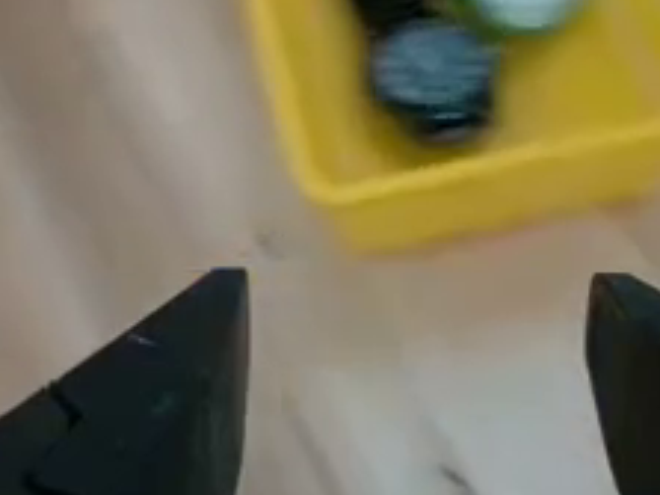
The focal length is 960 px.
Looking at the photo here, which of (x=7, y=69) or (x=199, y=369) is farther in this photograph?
(x=7, y=69)

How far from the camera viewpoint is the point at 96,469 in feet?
0.212

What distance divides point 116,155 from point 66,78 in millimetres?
31

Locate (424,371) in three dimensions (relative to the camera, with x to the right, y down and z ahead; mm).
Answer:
(23, 29, 236)

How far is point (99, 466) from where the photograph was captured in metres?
0.065

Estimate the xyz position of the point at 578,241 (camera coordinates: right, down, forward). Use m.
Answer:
(0.064, -0.002, 0.251)

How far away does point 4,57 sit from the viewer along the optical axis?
10.91 inches

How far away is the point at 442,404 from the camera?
233 millimetres

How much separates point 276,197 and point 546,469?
95 mm

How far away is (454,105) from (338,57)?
43 millimetres

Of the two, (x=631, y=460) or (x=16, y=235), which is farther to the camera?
(x=16, y=235)

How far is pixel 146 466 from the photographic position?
69 mm

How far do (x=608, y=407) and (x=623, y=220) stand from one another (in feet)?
0.527

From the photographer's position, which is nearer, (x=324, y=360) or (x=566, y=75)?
(x=324, y=360)

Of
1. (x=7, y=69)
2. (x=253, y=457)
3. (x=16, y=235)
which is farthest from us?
(x=7, y=69)

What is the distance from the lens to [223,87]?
273 mm

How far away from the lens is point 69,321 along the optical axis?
242mm

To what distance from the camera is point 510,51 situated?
0.273m

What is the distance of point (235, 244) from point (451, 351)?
61 mm

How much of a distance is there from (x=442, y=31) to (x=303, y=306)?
0.275ft

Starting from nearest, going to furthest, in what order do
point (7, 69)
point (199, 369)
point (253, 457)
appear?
point (199, 369)
point (253, 457)
point (7, 69)

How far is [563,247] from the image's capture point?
25.0cm

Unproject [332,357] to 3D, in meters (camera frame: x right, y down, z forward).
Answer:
(0.001, 0.026, 0.238)
